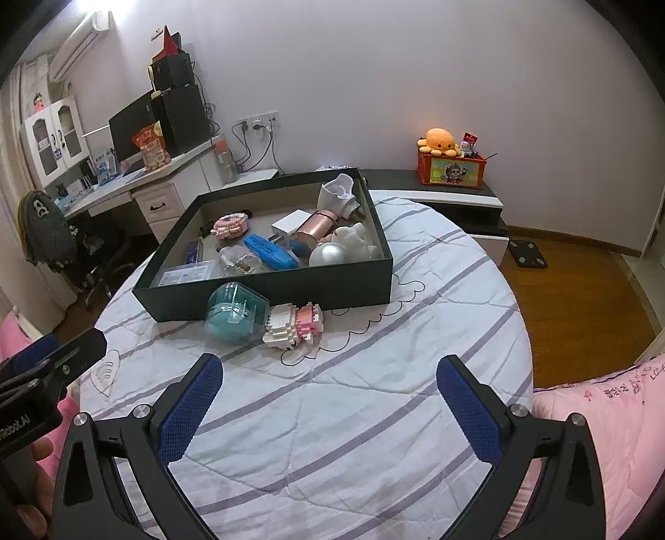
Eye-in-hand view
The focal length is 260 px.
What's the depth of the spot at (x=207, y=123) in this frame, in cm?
112.8 centimetres.
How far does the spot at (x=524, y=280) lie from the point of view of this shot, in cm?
111.3 centimetres.
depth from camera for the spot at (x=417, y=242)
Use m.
0.303 metres.
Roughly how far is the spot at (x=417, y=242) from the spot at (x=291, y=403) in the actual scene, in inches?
9.2 inches.
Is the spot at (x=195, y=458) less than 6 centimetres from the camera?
No.
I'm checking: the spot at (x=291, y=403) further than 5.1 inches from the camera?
Yes.
